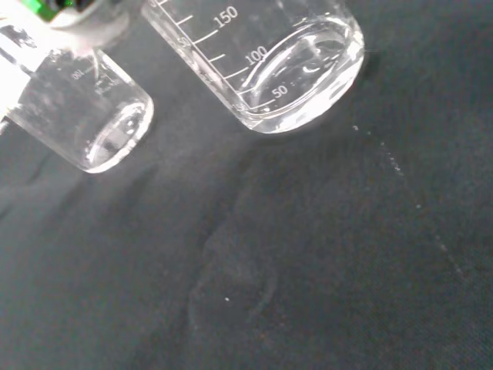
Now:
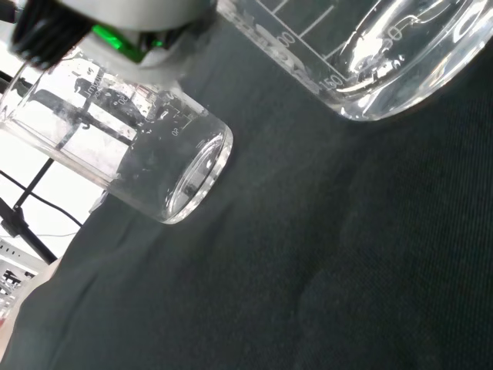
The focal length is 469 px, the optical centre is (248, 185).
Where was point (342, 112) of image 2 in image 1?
[244, 123]
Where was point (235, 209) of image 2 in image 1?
[155, 172]
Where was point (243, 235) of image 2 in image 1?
[162, 195]
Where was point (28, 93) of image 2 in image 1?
out of view
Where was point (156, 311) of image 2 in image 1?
[84, 243]
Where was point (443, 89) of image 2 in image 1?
[306, 125]
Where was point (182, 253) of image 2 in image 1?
[107, 200]
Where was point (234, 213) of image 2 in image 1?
[155, 176]
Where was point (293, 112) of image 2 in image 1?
[208, 104]
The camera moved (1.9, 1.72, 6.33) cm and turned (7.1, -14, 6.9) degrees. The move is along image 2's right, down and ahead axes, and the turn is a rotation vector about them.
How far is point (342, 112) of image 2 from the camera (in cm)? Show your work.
Same point in image 1: (244, 123)
Lens distortion: small
With the camera's turn undone = (244, 123) rotated by (-7.1, 14, -6.9) degrees = (356, 175)
Parallax in y = 175 - 112 = 63 px
Pixels from centre = 175 - 185 = -10 px
Depth = (focal length * move down - pixels from centre * move ahead) / parallax = (469 * 1.72 - (-10) * 6.33) / 63 = (806.68 - (-63.3)) / 63 = 869.98 / 63 = 13.8 cm
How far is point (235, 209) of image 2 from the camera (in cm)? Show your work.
Same point in image 1: (155, 172)
Lens distortion: small
With the camera's turn undone = (155, 172) rotated by (-7.1, 14, -6.9) degrees = (273, 234)
Parallax in x = 273 - 235 = 38 px
Pixels from centre = 273 - 248 = 25 px
Depth = (focal length * move right - pixels from centre * move ahead) / parallax = (469 * 1.9 - 25 * 6.33) / 38 = (891.1 - 158.25) / 38 = 732.85 / 38 = 19.3 cm
